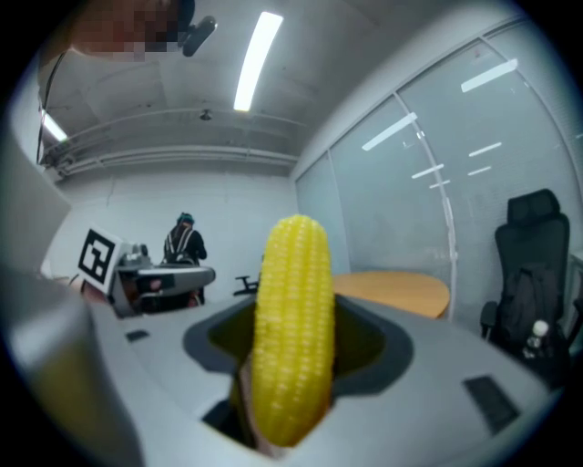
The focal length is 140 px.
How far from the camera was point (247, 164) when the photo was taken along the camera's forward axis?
2.654 meters

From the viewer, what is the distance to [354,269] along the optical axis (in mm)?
1532

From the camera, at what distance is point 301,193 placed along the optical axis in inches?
101.75

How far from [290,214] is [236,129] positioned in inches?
82.12

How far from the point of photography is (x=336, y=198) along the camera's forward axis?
1.756m

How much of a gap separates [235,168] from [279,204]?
46.63 inches

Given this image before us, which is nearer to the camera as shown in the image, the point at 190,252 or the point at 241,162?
the point at 190,252

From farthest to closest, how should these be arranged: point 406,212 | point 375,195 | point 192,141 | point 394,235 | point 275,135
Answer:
point 275,135 → point 192,141 → point 375,195 → point 394,235 → point 406,212

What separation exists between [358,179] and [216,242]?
2388mm

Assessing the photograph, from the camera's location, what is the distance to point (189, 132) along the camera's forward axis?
1.883m

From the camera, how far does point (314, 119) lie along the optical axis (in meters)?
1.970

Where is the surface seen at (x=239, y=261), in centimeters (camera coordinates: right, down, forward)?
(-98.7, 56.4, 233.7)

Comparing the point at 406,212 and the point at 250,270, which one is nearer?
the point at 406,212

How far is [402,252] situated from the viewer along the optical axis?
101.6 cm

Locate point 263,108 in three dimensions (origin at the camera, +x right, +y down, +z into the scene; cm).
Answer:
(-56.4, -225.4, 203.5)

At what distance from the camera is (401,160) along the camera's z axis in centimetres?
94.4

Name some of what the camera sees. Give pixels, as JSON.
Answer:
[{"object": "corn cob", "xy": [291, 340]}]

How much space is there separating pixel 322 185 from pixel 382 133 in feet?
3.519
